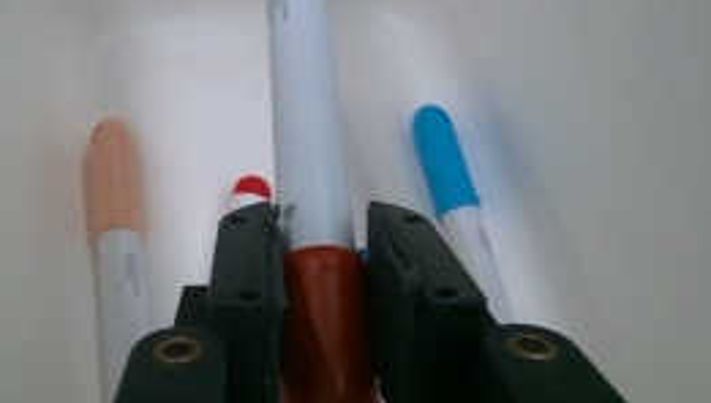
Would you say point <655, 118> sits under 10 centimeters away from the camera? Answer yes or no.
no
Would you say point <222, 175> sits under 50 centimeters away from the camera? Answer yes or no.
yes
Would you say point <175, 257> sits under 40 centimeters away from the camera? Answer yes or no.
yes
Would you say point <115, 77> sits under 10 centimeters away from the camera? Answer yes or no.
no
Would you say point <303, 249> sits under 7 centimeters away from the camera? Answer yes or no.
no
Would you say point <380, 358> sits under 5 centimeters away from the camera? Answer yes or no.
no
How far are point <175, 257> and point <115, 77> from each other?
8.0 centimeters
